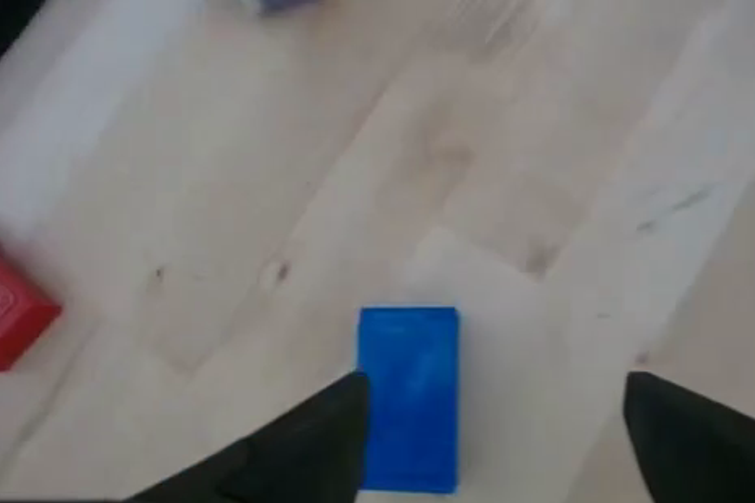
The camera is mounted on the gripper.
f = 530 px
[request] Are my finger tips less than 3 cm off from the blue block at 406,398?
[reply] no
